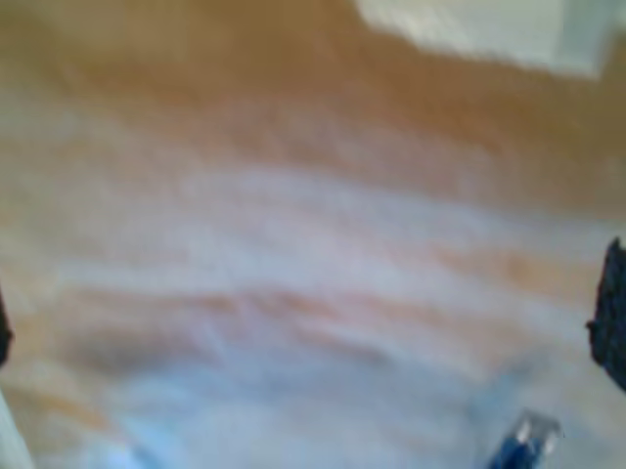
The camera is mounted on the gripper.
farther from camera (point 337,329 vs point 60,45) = point 337,329
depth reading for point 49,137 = 6.9 in
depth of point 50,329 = 10.9 in
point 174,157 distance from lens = 6.7 in
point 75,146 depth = 6.9 in
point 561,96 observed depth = 5.3 in
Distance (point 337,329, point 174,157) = 3.8 in
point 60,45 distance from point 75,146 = 1.2 in
